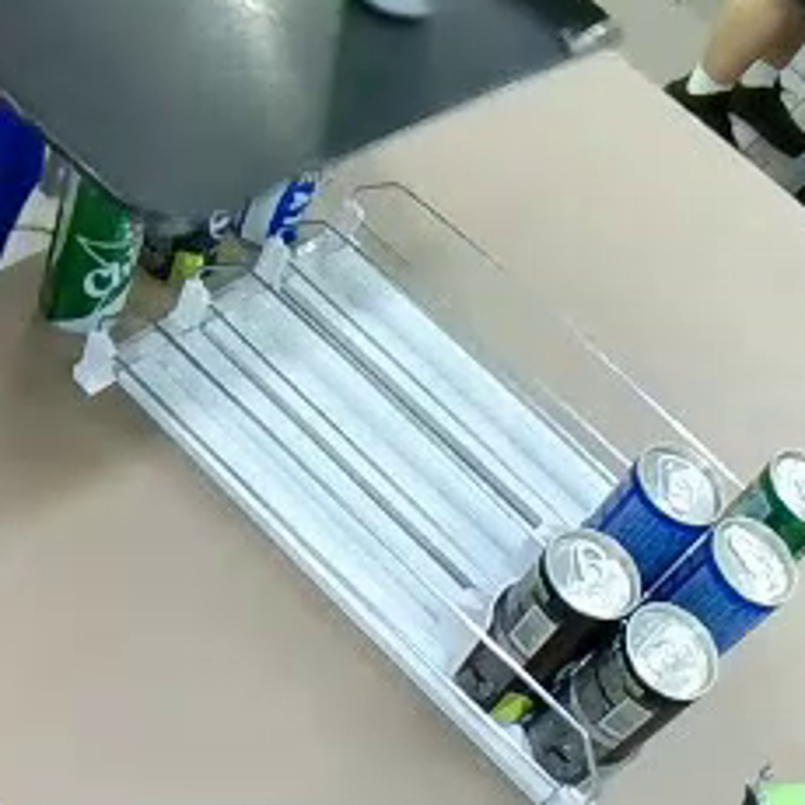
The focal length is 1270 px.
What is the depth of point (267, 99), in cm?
62.8
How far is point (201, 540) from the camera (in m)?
0.698
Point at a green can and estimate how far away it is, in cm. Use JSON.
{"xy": [68, 306], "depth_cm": 73.8}
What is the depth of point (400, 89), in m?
0.668
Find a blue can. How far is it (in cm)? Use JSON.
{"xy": [736, 582], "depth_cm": 60.6}
